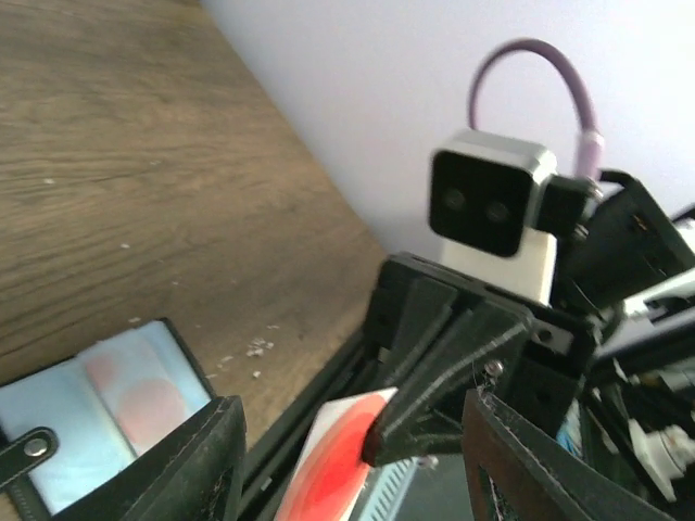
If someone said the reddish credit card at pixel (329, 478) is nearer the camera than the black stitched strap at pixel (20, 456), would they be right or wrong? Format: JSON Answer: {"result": "right"}
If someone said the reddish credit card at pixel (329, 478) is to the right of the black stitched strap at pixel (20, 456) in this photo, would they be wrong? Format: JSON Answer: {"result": "no"}
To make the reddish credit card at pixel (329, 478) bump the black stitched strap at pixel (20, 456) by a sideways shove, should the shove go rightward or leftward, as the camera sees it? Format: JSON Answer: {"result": "leftward"}
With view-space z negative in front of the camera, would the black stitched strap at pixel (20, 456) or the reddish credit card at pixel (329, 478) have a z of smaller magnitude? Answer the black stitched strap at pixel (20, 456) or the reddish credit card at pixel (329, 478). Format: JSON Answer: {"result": "the reddish credit card"}
